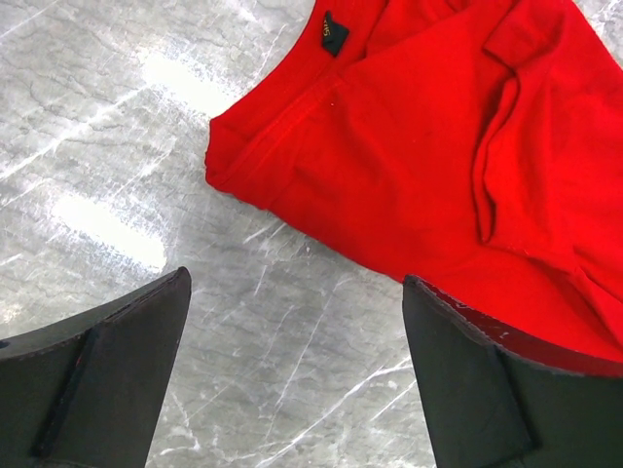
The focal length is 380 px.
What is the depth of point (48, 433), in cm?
7.1
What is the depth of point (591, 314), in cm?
29.3
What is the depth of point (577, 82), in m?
0.250
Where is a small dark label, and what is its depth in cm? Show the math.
Location: (334, 34)
Opposite edges: (322, 44), (340, 24)
Apparent size = √((340 - 322)² + (44 - 24)²) = 27 px
True size ≈ 1.5 cm
Depth = focal length × true size / apparent size = 380 × 1.5 / 27 = 21.1 cm
